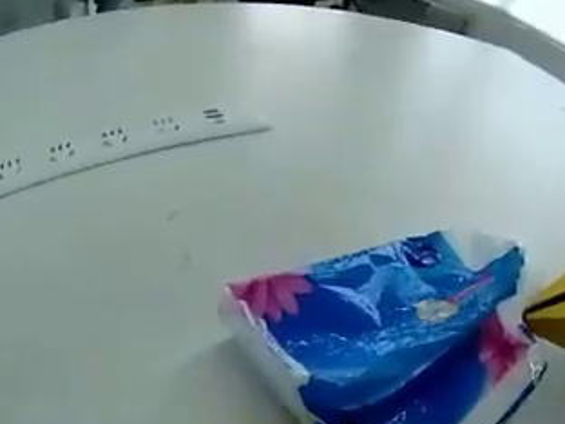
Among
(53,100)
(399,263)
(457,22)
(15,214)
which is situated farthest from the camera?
(457,22)

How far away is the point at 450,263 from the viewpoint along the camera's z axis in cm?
17.0

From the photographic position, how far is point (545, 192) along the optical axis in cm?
33.1

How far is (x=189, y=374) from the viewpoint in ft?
0.465

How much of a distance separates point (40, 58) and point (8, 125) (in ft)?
0.673

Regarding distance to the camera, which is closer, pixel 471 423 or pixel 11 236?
pixel 471 423

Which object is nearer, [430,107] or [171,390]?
[171,390]

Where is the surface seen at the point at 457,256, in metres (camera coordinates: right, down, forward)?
(0.086, 0.020, 0.174)

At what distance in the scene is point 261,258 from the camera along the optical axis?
19.7 cm

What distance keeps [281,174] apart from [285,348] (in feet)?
0.504

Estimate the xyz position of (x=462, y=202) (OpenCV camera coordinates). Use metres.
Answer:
(0.139, -0.011, 0.276)

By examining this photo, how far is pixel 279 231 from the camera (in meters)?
0.215

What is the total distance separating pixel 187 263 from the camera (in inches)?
7.34

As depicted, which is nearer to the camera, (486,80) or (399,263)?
(399,263)

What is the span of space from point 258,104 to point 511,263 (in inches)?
10.18

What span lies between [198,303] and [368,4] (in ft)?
8.504

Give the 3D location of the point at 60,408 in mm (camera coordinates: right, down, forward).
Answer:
(-90, 72, 118)

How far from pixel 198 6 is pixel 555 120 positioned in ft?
2.448

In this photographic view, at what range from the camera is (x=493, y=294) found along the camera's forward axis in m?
0.143

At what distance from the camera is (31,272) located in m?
0.165

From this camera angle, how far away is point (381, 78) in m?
0.474

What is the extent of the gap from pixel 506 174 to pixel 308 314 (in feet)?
0.982

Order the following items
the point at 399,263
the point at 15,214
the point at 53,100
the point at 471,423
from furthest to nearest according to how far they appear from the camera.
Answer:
the point at 53,100 → the point at 15,214 → the point at 399,263 → the point at 471,423
